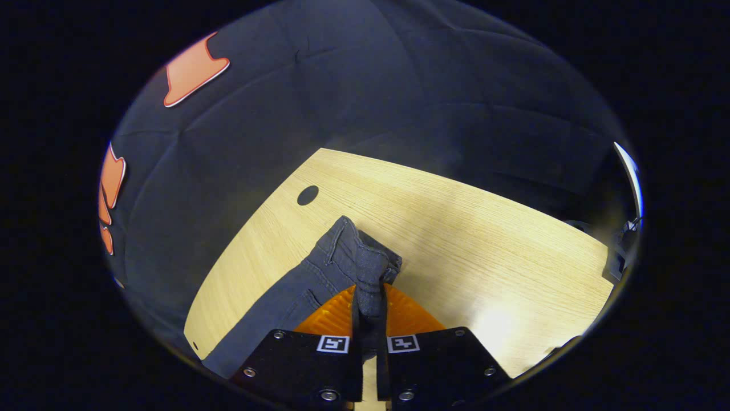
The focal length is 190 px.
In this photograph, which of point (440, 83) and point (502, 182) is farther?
point (502, 182)

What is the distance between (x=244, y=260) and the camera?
32.9 cm

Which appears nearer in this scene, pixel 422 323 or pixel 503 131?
pixel 422 323

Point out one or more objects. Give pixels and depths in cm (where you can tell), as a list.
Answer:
- worktop (485, 240): 18.1 cm
- jeans (319, 279)

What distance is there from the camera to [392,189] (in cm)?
29.2

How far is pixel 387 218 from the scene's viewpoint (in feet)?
0.850

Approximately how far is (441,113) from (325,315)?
1.925ft

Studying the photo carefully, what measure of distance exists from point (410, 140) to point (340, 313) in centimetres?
57.0

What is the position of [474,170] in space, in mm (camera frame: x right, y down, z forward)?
(418, -174, 599)

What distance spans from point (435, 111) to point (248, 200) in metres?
0.593

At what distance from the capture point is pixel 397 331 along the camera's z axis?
7.5 centimetres

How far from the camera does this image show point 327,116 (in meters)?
0.436

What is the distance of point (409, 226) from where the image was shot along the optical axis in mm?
236

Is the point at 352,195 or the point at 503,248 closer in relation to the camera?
the point at 503,248

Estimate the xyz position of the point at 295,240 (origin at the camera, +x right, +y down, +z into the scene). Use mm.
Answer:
(-127, 60, 304)

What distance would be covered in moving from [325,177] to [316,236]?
0.165 meters

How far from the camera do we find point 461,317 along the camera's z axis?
0.139 m

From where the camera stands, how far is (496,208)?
0.196 m
